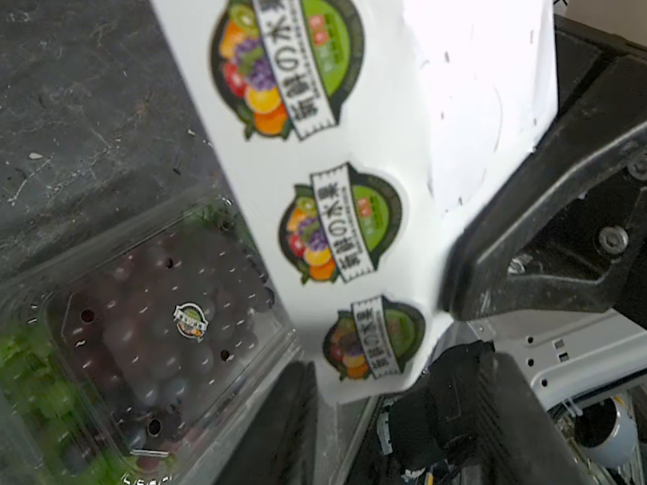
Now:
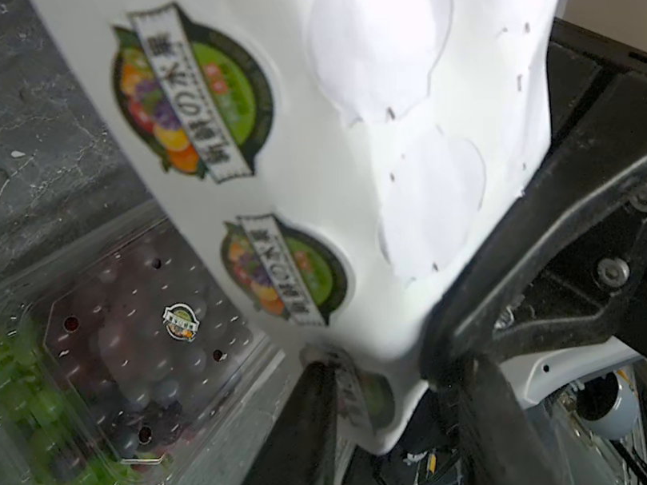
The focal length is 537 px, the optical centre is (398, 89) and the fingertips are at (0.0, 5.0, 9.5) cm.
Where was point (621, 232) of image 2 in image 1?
[620, 201]
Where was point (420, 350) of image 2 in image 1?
[446, 280]
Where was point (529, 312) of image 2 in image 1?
[538, 267]
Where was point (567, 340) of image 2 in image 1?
[571, 302]
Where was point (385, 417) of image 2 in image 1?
[411, 350]
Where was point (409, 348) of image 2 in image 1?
[437, 276]
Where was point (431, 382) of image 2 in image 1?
[453, 315]
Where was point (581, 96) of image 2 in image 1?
[584, 74]
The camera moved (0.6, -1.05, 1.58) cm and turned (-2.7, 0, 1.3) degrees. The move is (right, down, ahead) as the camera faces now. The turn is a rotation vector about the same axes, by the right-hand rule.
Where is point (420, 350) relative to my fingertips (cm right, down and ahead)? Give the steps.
Same point in image 1: (446, 280)
Lens distortion: small
With the camera's turn undone = (446, 280) rotated by (2.7, 0, -1.3) degrees = (449, 251)
Shift in y = 251 - 350 = -99 px
Pixels from centre = 251 - 89 = 162 px
Depth = (focal length · move down - pixels from centre · move ahead) / shift = (537 · (-1.05) - 162 · 1.58) / (-99) = (-563.85 - 255.96) / (-99) = -819.81 / (-99) = 8.3 cm
Right of the camera ≈ 0.3 cm
Down from the camera ≈ 3.8 cm
From the fingertips = (right, down, depth) - fingertips = (0.3, 3.8, 8.3) - (0.0, 5.0, 9.5) = (0.3, -1.2, -1.2) cm
Between the fingers? maybe
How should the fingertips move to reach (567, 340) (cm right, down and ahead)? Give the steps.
Same point in image 1: (571, 302)
Lens distortion: small
With the camera's turn undone = (571, 302) rotated by (2.7, 0, -1.3) degrees = (572, 269)
Shift in y = 269 - 340 = -71 px
Pixels from centre = 269 - 89 = 180 px
Depth = (focal length · move down - pixels from centre · move ahead) / shift = (537 · (-1.05) - 180 · 1.58) / (-71) = (-563.85 - 284.4) / (-71) = -848.25 / (-71) = 11.9 cm
Right of the camera ≈ 3.7 cm
Down from the camera ≈ 5.2 cm
From the fingertips = (right, down, depth) - fingertips = (3.7, 5.2, 11.9) - (0.0, 5.0, 9.5) = (3.7, 0.2, 2.4) cm
Between the fingers? no
